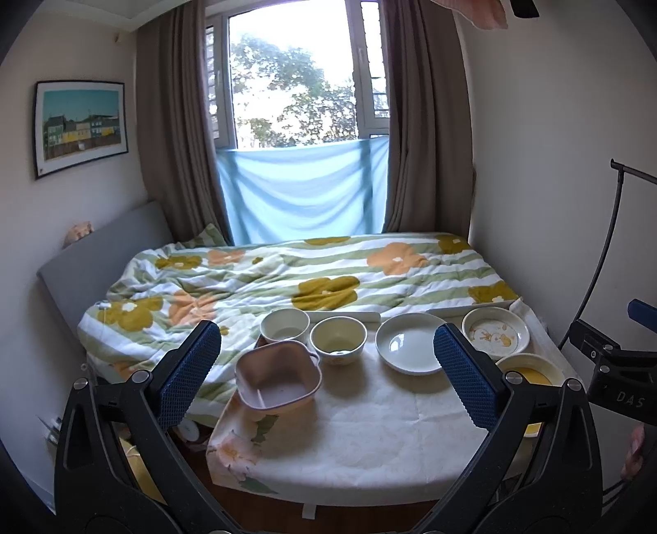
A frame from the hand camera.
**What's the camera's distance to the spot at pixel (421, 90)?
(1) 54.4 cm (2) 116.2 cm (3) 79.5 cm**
2

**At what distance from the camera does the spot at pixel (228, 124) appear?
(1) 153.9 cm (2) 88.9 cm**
1

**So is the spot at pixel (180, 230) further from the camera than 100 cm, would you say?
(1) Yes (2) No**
1

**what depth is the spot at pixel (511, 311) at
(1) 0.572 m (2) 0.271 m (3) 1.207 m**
1

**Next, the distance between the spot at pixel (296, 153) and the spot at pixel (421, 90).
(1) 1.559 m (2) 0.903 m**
2

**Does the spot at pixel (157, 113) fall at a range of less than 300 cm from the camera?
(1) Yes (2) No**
1

